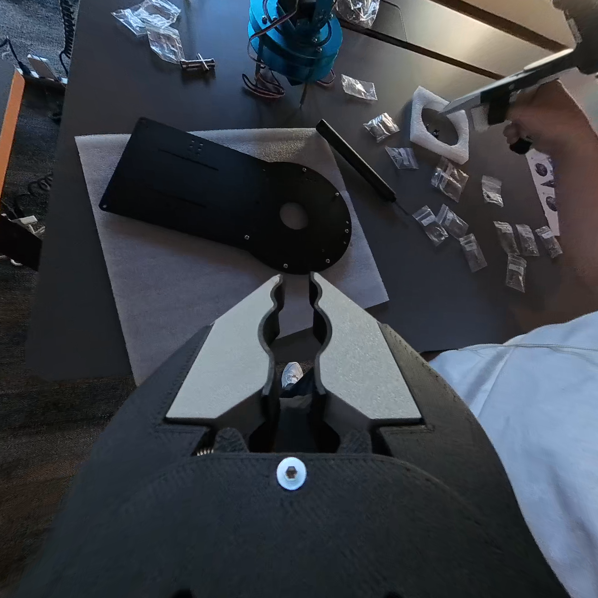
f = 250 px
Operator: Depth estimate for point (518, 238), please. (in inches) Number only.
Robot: 18.2
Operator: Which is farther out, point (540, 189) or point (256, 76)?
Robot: point (540, 189)
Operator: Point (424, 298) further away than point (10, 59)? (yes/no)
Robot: no
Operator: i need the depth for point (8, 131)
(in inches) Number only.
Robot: 23.2
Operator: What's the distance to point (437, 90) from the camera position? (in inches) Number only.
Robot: 19.4
